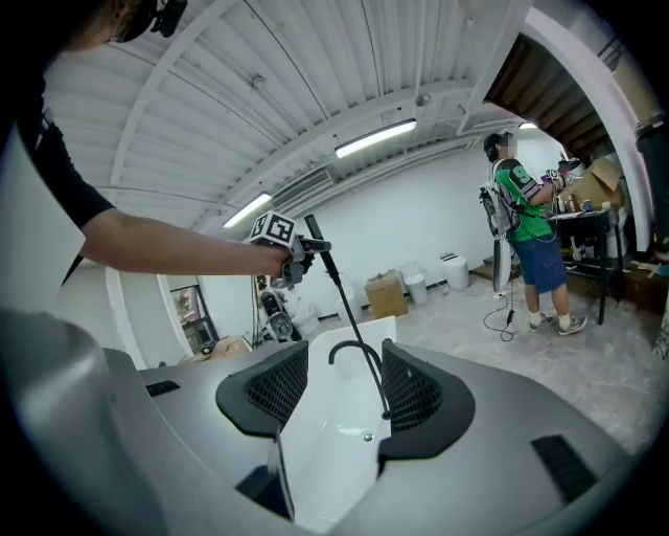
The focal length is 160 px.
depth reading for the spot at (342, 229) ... 3.25 m
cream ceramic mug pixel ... no cream ceramic mug visible
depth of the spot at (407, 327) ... 2.02 m
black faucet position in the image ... (348, 343)
